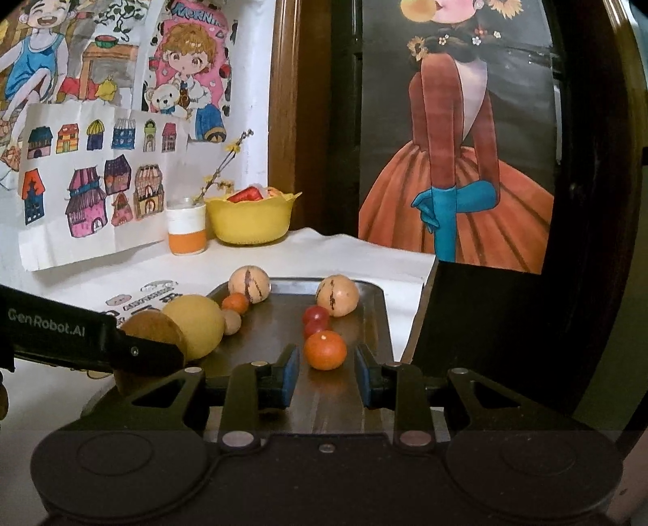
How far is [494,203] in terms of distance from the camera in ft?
2.467

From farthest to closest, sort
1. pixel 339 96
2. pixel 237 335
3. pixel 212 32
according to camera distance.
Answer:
pixel 339 96
pixel 212 32
pixel 237 335

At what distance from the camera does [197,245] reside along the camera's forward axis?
0.551m

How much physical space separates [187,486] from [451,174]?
0.886 meters

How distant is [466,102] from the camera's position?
0.684 metres

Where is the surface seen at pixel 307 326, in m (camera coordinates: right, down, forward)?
(-0.017, 0.042, 0.266)

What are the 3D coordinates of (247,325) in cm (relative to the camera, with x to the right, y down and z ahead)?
(-8.1, 4.6, 29.8)

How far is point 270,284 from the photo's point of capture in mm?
358

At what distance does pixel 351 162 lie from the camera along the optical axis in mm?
861

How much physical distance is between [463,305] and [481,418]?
91.1cm

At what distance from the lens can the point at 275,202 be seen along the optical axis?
22.26 inches

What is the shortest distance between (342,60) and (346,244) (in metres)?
0.617

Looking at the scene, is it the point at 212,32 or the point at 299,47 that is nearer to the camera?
the point at 212,32

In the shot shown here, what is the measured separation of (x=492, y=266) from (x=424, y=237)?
0.753 feet

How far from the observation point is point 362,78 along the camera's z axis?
76.0 centimetres

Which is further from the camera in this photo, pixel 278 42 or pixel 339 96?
pixel 339 96

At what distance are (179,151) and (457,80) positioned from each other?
2.480 feet

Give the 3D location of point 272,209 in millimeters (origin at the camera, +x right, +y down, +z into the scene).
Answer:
(-107, -136, 574)

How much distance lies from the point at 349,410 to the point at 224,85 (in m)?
0.736

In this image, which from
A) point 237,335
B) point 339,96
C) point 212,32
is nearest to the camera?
point 237,335

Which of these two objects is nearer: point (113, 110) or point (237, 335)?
point (237, 335)

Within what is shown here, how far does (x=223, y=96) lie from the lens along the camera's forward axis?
601mm

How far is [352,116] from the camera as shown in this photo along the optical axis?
2.662 ft
